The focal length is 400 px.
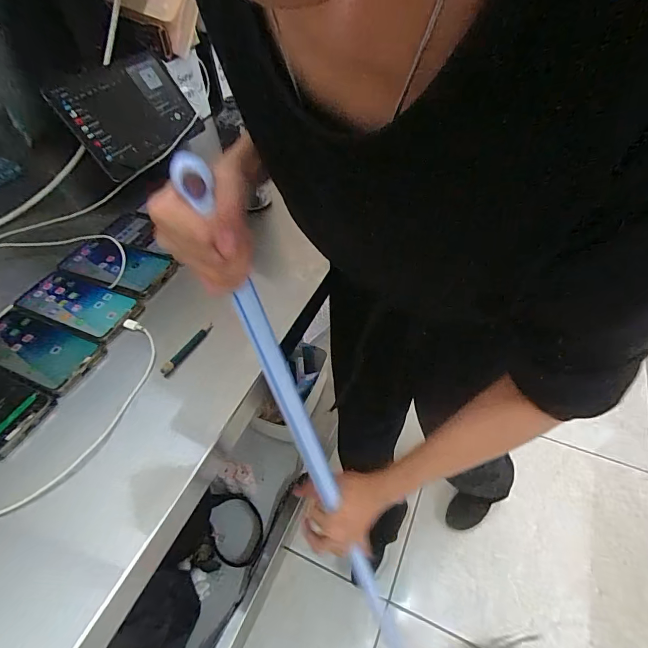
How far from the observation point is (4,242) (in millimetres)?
672

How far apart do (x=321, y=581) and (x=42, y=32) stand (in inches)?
53.01

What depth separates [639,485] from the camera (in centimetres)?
115.1

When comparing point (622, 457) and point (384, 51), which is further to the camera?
point (622, 457)

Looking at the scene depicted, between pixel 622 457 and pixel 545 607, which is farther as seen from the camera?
pixel 622 457

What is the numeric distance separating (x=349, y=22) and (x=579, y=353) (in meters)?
0.25

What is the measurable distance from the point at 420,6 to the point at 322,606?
118.8 cm

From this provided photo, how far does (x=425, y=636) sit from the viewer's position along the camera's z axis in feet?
3.03

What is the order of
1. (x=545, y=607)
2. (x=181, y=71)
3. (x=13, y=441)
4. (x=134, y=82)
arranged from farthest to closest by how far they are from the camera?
(x=545, y=607), (x=181, y=71), (x=134, y=82), (x=13, y=441)

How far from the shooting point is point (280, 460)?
101.2 cm

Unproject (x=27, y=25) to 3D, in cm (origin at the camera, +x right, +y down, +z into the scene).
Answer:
(-54.7, -55.0, 73.0)

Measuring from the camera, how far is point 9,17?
73.0cm

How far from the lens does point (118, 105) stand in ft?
2.33

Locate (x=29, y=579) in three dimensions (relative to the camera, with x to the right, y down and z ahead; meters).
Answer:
(-0.349, 0.303, 0.469)

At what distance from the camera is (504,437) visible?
1.143 ft

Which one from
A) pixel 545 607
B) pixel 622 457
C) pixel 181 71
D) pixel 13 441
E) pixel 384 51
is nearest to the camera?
pixel 384 51

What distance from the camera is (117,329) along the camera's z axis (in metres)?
0.51

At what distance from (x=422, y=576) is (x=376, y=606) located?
13.5 centimetres

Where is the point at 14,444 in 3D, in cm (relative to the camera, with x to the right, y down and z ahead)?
(-32.1, 12.6, 41.1)

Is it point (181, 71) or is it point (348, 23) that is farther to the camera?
point (181, 71)

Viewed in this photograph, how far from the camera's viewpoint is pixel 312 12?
0.18 metres

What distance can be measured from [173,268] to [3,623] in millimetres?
452

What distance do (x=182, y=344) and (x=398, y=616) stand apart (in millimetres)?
902
